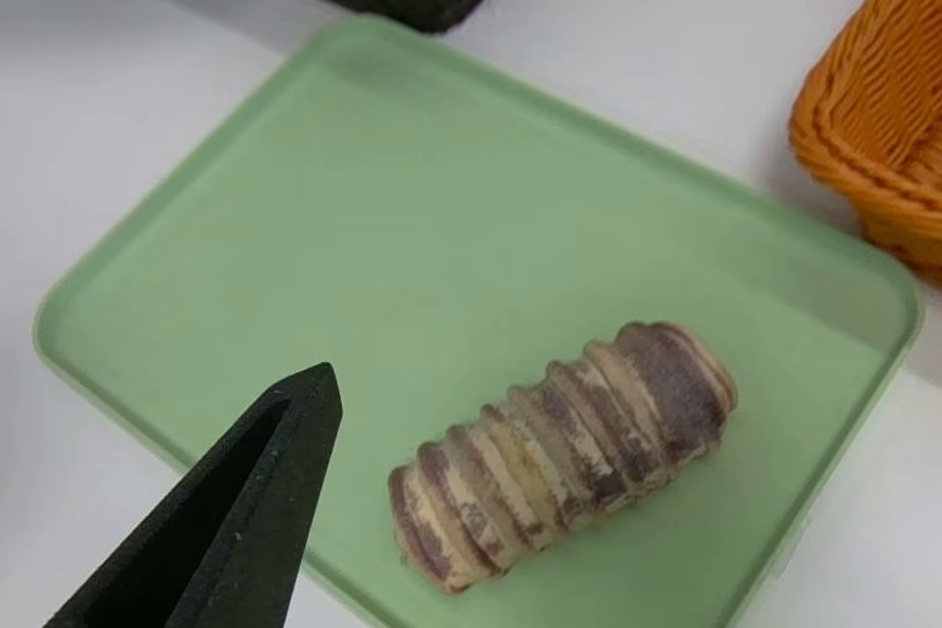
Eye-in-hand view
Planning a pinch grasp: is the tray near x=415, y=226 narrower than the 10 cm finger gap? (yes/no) no
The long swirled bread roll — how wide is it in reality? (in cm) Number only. 6.2
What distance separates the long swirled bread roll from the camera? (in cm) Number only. 32.9
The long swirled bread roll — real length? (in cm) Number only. 15.0
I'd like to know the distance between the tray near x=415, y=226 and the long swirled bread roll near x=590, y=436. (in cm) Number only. 17.4
